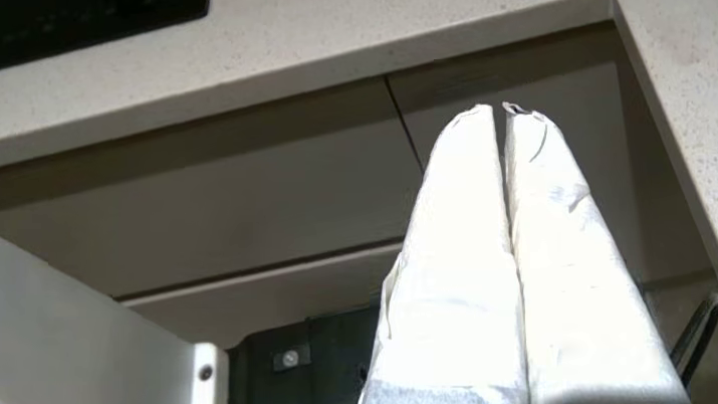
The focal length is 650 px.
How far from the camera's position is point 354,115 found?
2.190ft

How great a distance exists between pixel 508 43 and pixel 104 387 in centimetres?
42.8

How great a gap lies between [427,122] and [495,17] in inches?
5.94

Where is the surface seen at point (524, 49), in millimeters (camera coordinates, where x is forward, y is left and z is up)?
(597, -157, 144)

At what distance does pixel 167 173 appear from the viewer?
0.737 meters

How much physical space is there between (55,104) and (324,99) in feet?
0.891

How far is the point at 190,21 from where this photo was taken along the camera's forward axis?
68.6 cm

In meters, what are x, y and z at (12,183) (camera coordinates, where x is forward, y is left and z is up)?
(0.735, 0.365, 0.021)

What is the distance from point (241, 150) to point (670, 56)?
1.429 feet

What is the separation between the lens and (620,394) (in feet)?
0.237

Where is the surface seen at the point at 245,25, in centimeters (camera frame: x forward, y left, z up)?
(65.9, 11.3, 17.7)

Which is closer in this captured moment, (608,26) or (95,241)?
(608,26)

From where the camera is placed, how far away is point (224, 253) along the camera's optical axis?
90.5 cm

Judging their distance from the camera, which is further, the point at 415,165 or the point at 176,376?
the point at 415,165

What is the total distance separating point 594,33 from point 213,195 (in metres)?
0.462

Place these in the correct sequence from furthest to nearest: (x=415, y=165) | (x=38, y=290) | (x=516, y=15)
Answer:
(x=415, y=165) > (x=516, y=15) > (x=38, y=290)

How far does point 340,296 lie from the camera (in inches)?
40.85

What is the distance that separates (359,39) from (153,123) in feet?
0.728

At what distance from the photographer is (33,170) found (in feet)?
2.358

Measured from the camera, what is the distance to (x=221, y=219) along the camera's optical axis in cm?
83.0

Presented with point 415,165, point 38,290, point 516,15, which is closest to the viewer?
point 38,290

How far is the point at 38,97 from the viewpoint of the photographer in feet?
2.290

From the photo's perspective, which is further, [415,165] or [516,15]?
[415,165]
